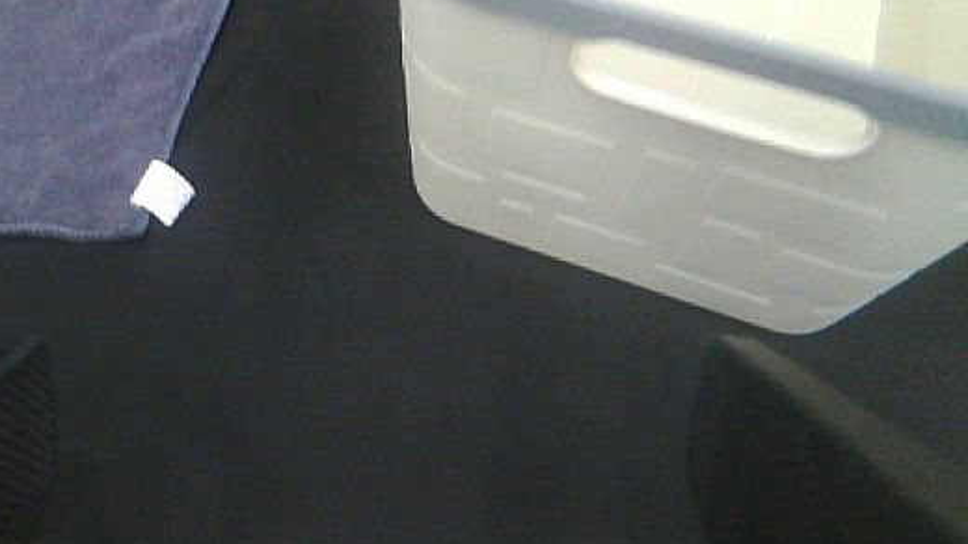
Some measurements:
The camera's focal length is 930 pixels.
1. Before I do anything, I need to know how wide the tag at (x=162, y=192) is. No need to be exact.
~3cm
